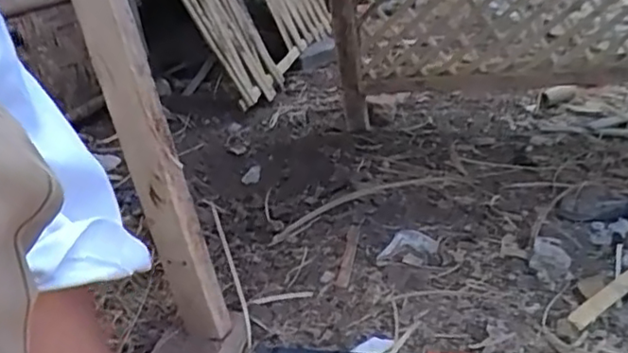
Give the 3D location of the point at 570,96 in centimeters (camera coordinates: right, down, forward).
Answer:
(57.9, -18.1, 142.9)

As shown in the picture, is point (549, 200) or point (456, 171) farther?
point (456, 171)

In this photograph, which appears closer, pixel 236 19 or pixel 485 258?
pixel 485 258

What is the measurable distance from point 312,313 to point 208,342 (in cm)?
15.7

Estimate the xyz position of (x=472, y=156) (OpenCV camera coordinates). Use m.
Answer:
(0.306, -0.038, 1.223)

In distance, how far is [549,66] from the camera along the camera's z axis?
1.21m

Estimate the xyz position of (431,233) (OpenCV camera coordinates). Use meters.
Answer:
(0.178, 0.086, 0.958)

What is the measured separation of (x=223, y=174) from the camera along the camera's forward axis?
125.4 cm

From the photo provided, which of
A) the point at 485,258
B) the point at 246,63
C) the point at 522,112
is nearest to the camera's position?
the point at 485,258

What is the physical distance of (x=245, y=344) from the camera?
29.42 inches

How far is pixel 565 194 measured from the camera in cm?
100.2

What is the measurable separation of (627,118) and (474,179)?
1.444ft

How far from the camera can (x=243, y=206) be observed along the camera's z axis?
108.0 cm

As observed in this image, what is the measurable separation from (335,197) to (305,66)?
82.4 cm

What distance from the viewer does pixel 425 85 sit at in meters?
1.33

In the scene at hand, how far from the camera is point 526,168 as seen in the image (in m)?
1.13

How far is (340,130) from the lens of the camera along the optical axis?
141.3 centimetres

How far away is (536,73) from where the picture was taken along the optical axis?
3.994 feet

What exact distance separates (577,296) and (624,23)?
724mm

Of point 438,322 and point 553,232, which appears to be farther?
point 553,232

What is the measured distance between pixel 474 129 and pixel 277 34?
73.2cm

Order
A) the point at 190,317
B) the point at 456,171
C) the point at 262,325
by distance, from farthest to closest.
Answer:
the point at 456,171 → the point at 262,325 → the point at 190,317

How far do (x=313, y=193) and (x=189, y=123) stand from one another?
0.51 metres
